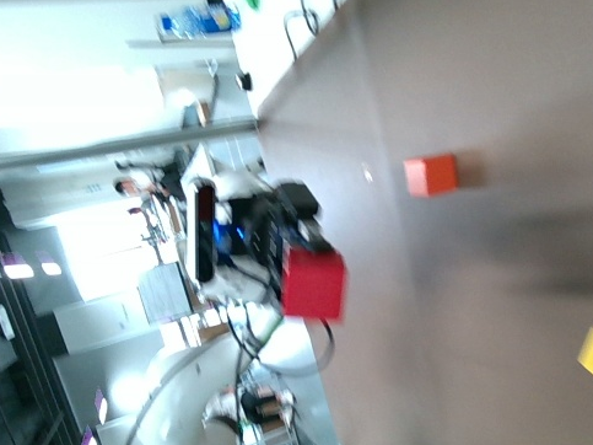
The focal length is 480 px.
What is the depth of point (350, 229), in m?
1.006
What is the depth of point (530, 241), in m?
0.550
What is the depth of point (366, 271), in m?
0.987
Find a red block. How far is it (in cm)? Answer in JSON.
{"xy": [431, 176], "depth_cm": 62.2}
